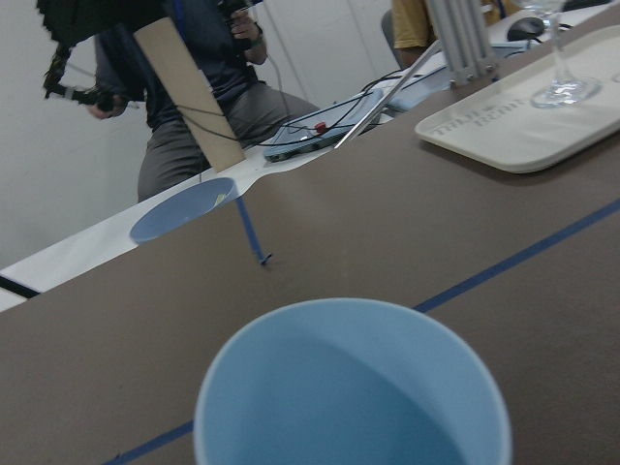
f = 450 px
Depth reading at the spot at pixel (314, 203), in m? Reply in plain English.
The depth of the spot at pixel (314, 203) is 0.522 m.
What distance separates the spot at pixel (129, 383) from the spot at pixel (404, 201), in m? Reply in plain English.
The 3D distance between the spot at pixel (129, 383) and the spot at pixel (404, 201) comes to 0.319 m.
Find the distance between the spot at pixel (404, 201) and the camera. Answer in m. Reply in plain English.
The range from the camera to the spot at pixel (404, 201) is 0.487 m.
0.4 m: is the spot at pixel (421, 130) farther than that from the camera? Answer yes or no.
yes
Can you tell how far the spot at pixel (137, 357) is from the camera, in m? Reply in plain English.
The photo places the spot at pixel (137, 357) at a depth of 0.327 m.
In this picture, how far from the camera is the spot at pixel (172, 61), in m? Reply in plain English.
The camera is separated from the spot at pixel (172, 61) by 0.892 m.
